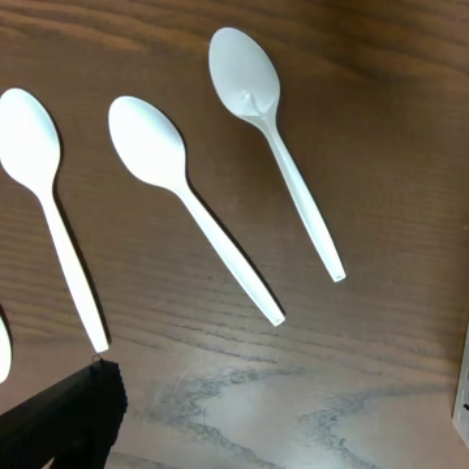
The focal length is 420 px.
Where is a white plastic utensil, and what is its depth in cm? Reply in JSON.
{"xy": [26, 141], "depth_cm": 25.4}
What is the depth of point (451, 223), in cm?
26.2
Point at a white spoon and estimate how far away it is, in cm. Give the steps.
Location: (244, 76)
Edge pixels: (220, 29), (344, 277)
Span in the image = √((344 - 220)² + (277 - 29)²) = 277 px
Actual span ≈ 16.9 cm
Distance = focal length · actual span / span in the image = 420 · 16.9 / 277 = 25.6 cm
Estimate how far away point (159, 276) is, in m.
0.259
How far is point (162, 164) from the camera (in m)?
0.256
